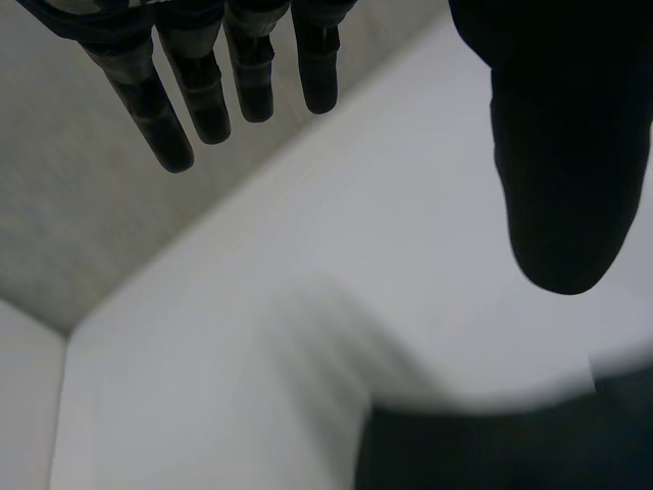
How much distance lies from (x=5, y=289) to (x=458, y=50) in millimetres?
833

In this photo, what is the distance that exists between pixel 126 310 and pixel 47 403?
15.9 cm

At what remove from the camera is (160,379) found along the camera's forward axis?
0.48m

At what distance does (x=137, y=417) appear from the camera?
1.492ft

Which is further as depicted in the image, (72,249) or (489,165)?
(72,249)

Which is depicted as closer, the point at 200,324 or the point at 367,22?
the point at 200,324

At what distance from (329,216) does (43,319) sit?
0.52 m

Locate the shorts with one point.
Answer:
(510, 444)

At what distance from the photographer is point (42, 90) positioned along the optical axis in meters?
0.56

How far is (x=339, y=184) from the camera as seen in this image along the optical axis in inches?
22.78

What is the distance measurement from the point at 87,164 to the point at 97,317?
252mm

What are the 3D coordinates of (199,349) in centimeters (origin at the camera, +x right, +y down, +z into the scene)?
(-15.5, 12.2, 48.3)

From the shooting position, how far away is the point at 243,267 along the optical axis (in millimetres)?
556

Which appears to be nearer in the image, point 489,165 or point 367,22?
point 489,165

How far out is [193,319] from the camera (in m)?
0.53

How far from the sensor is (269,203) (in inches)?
25.03

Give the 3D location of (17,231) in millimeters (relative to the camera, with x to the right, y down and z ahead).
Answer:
(-470, -26, 602)

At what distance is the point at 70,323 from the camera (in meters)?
0.68
